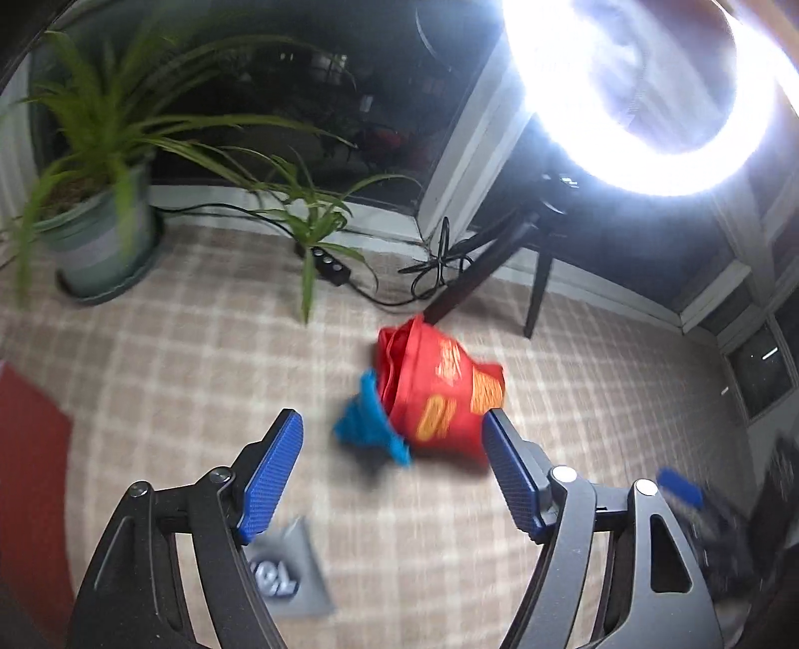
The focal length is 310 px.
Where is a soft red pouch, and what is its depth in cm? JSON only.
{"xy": [440, 394], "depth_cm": 21.6}
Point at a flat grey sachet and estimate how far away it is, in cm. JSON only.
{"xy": [287, 579], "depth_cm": 14.4}
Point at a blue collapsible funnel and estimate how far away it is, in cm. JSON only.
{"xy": [369, 422], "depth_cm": 19.7}
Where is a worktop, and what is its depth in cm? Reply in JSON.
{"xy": [175, 369], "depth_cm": 20.3}
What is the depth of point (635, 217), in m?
0.38
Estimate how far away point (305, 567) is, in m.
0.15
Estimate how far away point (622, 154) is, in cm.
14.4
